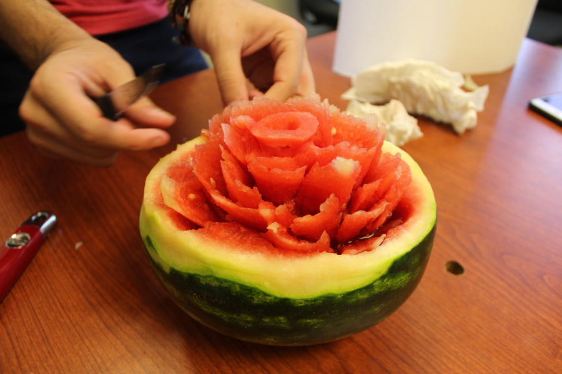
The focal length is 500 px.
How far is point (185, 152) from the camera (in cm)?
43.1
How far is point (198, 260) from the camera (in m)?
0.342
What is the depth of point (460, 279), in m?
0.472
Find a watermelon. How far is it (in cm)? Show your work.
Position in the image: (287, 222)
Edge pixels: (140, 219), (434, 227)
Size in the image = √((434 - 140)² + (227 - 219)²) = 294 px
True size ≈ 20.9 cm
Depth = focal length · true size / size in the image = 500 · 20.9 / 294 = 35.5 cm
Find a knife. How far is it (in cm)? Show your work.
Position in the image: (129, 93)
Edge pixels: (102, 111), (163, 66)
Size in the image = √((163 - 102)² + (111 - 66)²) = 76 px
True size ≈ 6.5 cm
Depth = focal length · true size / size in the image = 500 · 6.5 / 76 = 42.8 cm
